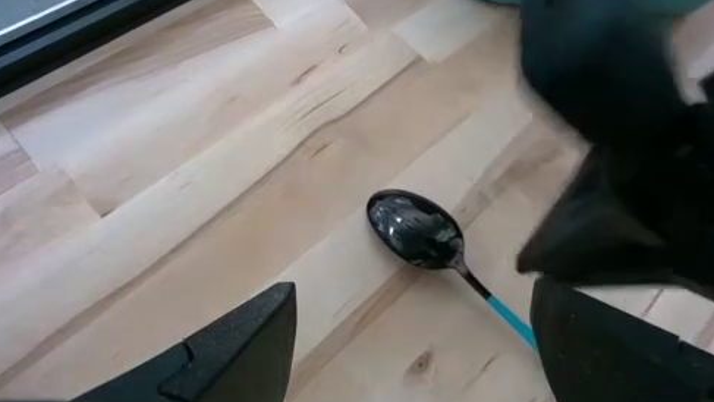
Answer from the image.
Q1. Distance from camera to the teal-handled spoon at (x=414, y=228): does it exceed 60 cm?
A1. No.

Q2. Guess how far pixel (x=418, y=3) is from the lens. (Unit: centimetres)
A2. 36.3 cm.

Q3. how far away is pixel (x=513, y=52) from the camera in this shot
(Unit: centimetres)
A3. 36.2 cm.

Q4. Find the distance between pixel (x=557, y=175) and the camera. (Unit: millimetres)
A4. 327 mm.

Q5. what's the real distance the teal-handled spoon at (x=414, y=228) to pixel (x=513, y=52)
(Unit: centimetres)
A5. 17.7 cm.

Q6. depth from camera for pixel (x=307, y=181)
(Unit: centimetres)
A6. 29.5 cm.

